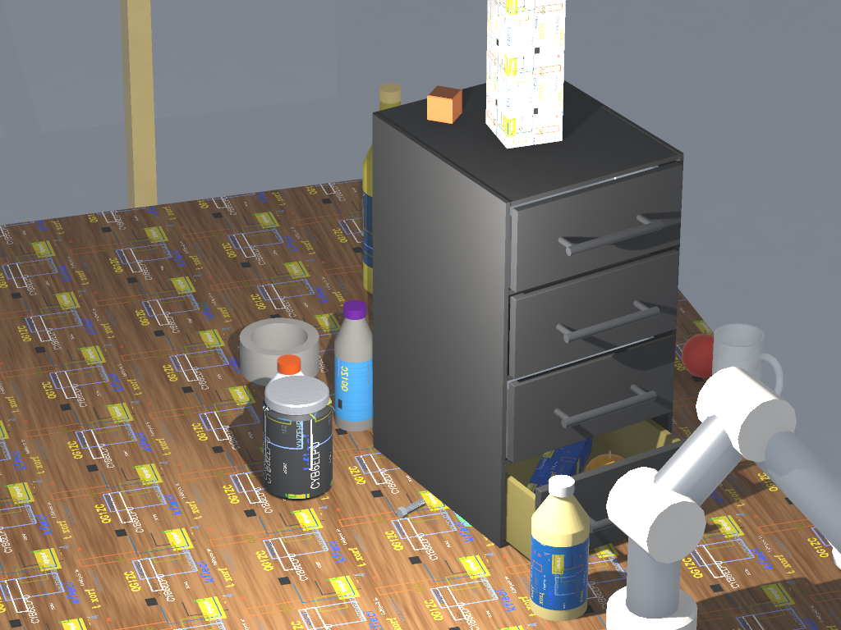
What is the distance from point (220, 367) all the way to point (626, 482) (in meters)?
0.82

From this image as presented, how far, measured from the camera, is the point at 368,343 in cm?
455.1

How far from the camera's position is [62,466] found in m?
4.52

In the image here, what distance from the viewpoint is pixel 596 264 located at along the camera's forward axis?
4229mm

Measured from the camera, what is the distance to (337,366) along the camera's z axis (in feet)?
14.99

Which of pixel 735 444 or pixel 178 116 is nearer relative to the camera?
pixel 735 444

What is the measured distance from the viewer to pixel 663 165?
4.28 metres

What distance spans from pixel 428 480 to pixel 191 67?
3446mm

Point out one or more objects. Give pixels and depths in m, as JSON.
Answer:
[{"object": "bottle", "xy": [559, 554], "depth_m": 4.161}, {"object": "jar", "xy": [297, 437], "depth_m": 4.398}]

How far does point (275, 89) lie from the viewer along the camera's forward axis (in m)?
7.68

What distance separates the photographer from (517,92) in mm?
4227

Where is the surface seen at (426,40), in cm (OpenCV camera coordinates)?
(1.4, -61.2, 792.2)

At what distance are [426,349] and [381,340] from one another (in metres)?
0.11

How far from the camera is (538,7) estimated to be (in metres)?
4.18

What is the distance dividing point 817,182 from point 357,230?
2.36 metres

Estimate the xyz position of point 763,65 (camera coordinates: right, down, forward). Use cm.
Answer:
(75.3, -54.9, 781.0)

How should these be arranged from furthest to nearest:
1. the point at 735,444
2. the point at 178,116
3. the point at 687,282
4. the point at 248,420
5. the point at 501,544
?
1. the point at 178,116
2. the point at 687,282
3. the point at 248,420
4. the point at 501,544
5. the point at 735,444

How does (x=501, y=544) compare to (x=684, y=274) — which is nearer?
(x=501, y=544)
